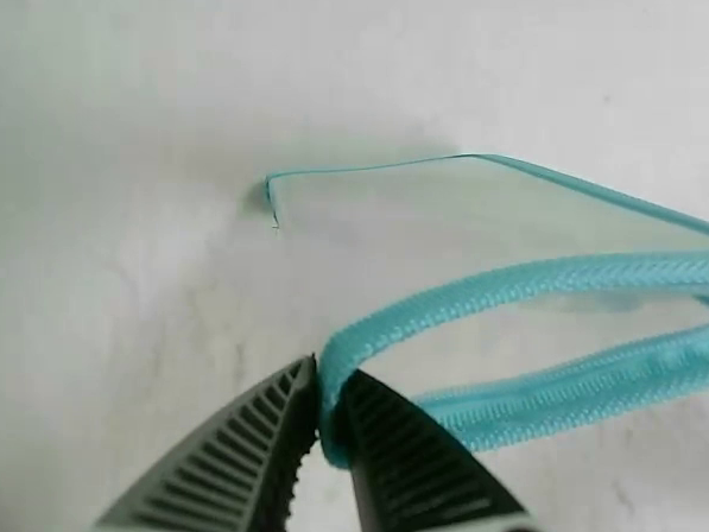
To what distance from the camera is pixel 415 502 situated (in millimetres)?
88

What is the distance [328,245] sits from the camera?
1.025 ft

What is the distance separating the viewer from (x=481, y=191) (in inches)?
12.98

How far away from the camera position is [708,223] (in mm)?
345

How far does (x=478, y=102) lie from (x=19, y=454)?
32.7cm

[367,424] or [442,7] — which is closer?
[367,424]

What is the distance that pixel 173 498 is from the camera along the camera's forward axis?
8.7 centimetres

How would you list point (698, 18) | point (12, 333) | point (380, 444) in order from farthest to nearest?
1. point (698, 18)
2. point (12, 333)
3. point (380, 444)

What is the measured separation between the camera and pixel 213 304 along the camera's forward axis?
300mm

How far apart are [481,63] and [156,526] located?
32.7 cm

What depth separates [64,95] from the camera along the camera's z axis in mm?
305

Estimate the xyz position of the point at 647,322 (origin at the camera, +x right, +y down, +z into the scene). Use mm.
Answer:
(179, 34, 331)

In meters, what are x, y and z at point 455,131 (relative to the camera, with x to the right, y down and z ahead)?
(0.062, -0.084, 0.332)

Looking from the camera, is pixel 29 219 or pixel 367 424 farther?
pixel 29 219

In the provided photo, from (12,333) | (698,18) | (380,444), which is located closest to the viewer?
(380,444)

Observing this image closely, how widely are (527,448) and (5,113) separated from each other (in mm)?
355

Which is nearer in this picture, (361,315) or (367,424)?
(367,424)

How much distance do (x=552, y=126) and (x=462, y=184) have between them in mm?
72

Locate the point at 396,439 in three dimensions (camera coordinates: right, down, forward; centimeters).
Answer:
(0.8, 3.4, 10.4)

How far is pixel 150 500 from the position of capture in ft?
0.284

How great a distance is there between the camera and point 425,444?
0.101 meters

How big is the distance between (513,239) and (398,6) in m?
0.163
